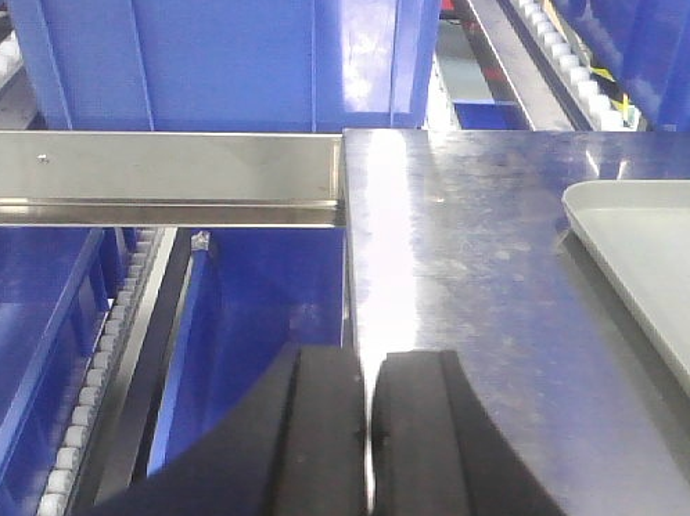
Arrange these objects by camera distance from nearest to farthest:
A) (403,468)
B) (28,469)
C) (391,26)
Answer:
(403,468) → (391,26) → (28,469)

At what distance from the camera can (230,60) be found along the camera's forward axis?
0.537 meters

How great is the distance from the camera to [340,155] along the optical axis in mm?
560

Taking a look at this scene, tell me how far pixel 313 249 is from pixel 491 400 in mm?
836

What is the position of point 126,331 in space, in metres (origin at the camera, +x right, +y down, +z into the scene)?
(-0.360, 0.122, 1.152)

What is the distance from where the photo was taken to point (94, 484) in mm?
940

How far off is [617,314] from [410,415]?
280 millimetres

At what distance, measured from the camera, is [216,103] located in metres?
0.561

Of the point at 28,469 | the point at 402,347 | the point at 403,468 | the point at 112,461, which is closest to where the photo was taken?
the point at 403,468

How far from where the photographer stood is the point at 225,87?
0.553 metres

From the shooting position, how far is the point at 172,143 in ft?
1.867

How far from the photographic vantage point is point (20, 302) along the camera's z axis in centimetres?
116.2

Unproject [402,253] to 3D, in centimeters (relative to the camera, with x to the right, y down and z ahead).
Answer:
(3.3, -0.2, 39.2)

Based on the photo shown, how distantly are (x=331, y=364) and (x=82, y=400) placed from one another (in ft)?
3.291

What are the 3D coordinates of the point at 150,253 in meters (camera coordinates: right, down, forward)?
(-0.368, -0.008, 1.311)

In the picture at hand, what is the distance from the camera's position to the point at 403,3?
0.512 metres

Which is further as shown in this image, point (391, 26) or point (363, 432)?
point (391, 26)

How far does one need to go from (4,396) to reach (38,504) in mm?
186

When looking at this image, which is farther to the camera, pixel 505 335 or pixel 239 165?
pixel 239 165

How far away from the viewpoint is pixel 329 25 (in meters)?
0.522

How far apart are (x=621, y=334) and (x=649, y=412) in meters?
0.052

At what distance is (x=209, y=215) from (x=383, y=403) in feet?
1.759

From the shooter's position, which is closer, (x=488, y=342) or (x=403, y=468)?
(x=403, y=468)
